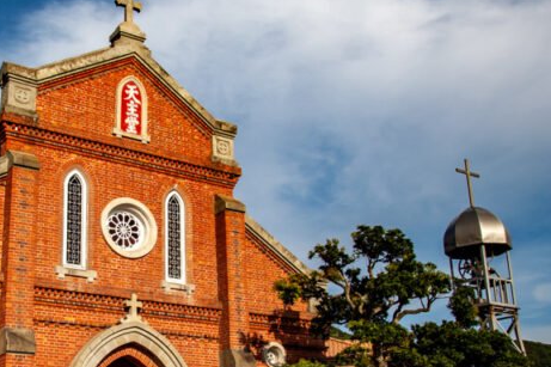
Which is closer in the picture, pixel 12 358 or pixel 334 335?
pixel 12 358

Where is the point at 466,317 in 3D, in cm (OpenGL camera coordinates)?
(397, -286, -1632)

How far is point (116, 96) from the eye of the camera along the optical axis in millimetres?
18177

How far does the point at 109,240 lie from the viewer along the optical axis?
16.8 metres

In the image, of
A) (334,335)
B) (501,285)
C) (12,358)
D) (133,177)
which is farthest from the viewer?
(501,285)

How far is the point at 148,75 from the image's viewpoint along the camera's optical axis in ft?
62.3

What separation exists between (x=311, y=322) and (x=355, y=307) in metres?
2.90

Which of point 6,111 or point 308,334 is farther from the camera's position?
point 308,334

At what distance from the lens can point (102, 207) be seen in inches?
667

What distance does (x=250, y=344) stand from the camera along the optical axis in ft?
59.7

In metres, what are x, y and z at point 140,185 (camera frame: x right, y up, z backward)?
(-3.31, -0.05, -17.87)

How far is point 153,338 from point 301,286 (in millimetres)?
3620

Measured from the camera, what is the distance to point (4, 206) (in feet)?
51.0

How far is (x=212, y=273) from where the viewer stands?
60.3 feet

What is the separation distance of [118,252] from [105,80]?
4373 millimetres

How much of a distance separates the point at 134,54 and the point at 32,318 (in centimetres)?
739

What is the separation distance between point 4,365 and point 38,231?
308 cm

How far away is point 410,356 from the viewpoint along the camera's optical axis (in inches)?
610

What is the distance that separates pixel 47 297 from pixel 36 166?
290 cm

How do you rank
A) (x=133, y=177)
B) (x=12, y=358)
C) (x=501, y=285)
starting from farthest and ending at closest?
(x=501, y=285), (x=133, y=177), (x=12, y=358)

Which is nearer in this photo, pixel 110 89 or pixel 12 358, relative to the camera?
pixel 12 358

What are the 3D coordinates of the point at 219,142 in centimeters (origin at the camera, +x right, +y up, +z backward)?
(-153, 107, -1988)

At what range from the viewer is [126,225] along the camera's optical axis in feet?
57.2
